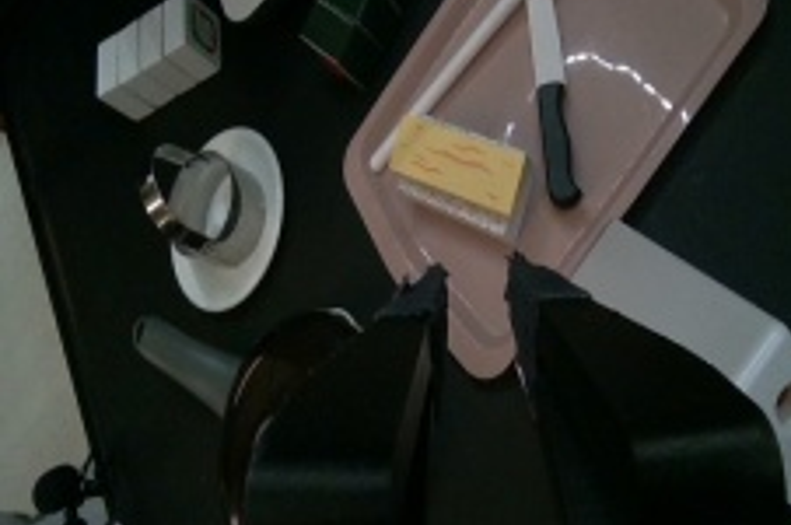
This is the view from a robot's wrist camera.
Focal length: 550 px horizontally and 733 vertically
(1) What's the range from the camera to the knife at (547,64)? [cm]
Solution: I'd say 31.8 cm.
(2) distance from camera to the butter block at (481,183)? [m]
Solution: The camera is 0.296 m from the butter block at (481,183).
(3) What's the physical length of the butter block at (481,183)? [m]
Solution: It's 0.081 m long.
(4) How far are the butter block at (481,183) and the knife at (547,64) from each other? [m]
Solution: Around 0.069 m, point to point.
